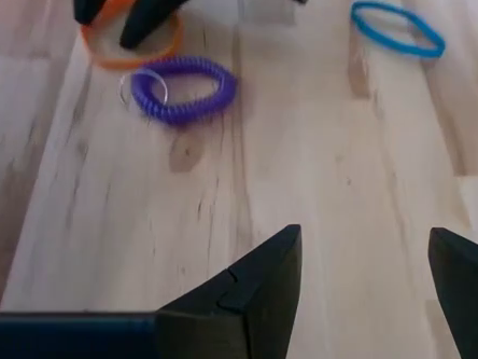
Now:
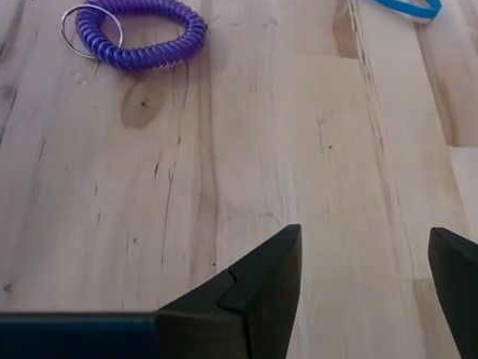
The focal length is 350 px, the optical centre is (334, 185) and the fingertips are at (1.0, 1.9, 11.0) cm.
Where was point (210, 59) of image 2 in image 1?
[241, 108]
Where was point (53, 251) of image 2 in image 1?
[118, 280]
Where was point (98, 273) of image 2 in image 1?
[154, 299]
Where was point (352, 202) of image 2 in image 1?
[369, 231]
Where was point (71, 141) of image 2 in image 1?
[130, 186]
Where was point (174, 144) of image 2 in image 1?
[213, 186]
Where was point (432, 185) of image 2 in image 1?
[443, 214]
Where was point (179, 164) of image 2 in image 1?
[218, 203]
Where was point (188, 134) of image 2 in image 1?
[225, 175]
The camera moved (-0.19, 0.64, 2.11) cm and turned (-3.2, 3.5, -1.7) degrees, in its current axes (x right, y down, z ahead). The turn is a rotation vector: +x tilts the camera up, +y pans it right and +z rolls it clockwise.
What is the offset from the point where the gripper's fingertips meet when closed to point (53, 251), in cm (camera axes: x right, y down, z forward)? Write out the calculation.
In image 1: (118, 280)
Lens distortion: small
Without the rotation = (118, 280) rotated by (3.2, -3.5, 1.7) degrees = (88, 256)
Shift in x = 88 - 53 = 35 px
Pixels from centre = 88 - 334 = -246 px
Depth = (focal length * move right - pixels from centre * move ahead) / shift = (350 * (-0.19) - (-246) * 2.11) / 35 = (-66.5 - (-519.06)) / 35 = 452.56 / 35 = 12.9 cm
Right of the camera ~ -10.5 cm
Down from the camera ~ 2.5 cm
From the fingertips = (right, down, depth) - fingertips = (-10.5, 2.5, 12.9) - (1.0, 1.9, 11.0) = (-11.5, 0.6, 1.9) cm
If I closed now, would that point be between the fingertips? no
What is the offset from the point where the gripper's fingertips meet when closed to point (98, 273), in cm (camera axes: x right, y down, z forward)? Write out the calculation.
In image 1: (154, 299)
Lens distortion: small
Without the rotation = (154, 299) rotated by (3.2, -3.5, 1.7) degrees = (126, 275)
Shift in x = 126 - 98 = 28 px
Pixels from centre = 126 - 334 = -208 px
Depth = (focal length * move right - pixels from centre * move ahead) / shift = (350 * (-0.19) - (-208) * 2.11) / 28 = (-66.5 - (-438.88)) / 28 = 372.38 / 28 = 13.3 cm
Right of the camera = (x - centre x) * depth / focal length = (98 - 334) * 13.3 / 350 = -9.0 cm
Down from the camera = (y - centre y) * depth / focal length = (273 - 185) * 13.3 / 350 = 3.3 cm
From the fingertips = (right, down, depth) - fingertips = (-9.0, 3.3, 13.3) - (1.0, 1.9, 11.0) = (-10.0, 1.4, 2.3) cm
If I closed now, would that point be between the fingertips? no
